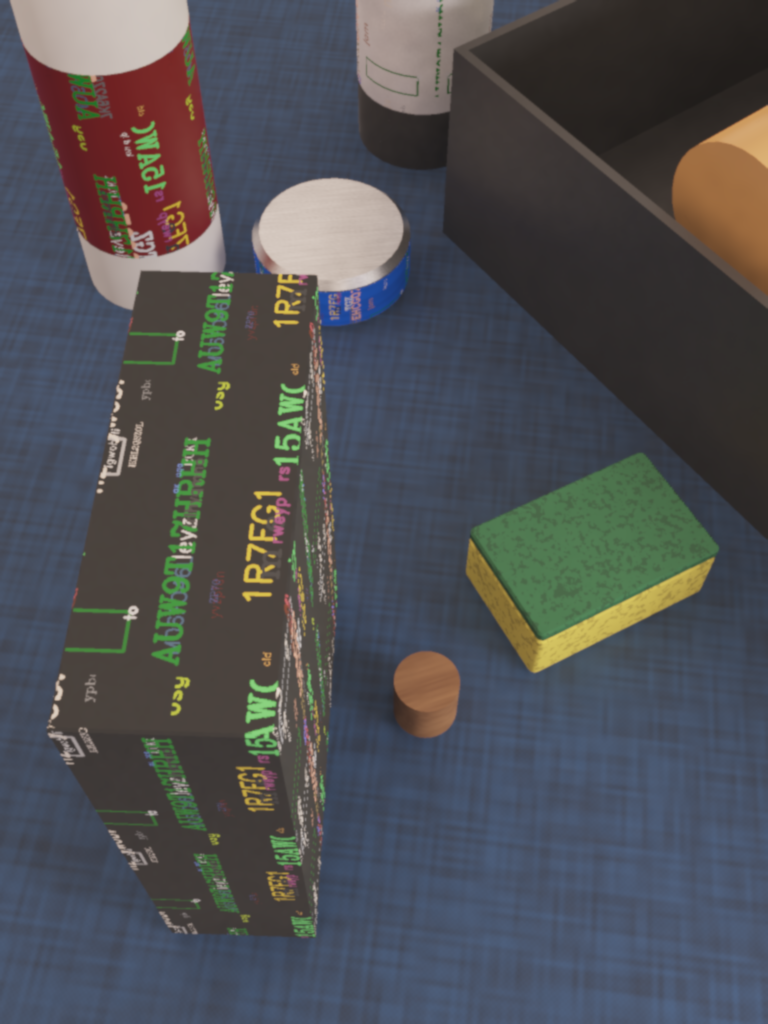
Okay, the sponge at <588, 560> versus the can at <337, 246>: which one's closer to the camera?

the sponge

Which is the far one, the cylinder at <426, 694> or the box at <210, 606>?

the cylinder

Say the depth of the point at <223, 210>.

67.7cm

